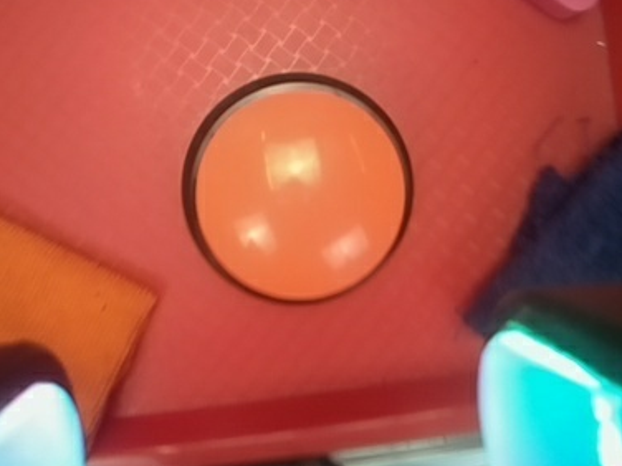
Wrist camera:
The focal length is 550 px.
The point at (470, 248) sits 8.9 inches from the camera.
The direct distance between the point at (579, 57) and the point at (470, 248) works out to 3.6 inches.
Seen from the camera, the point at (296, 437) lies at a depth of 8.5 inches.
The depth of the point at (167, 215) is 8.5 inches.
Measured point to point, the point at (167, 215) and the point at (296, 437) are 3.9 inches apart.
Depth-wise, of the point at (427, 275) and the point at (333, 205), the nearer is the point at (333, 205).
